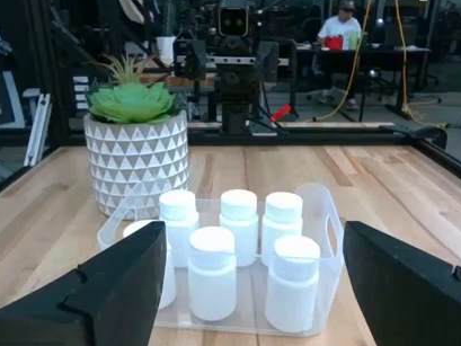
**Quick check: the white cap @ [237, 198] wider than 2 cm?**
Yes

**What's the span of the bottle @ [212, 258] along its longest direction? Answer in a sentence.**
Physically, the bottle @ [212, 258] is about 7.3 cm in length.

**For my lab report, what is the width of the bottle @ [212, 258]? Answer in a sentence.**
Edge to edge, the bottle @ [212, 258] spans 3.4 cm.

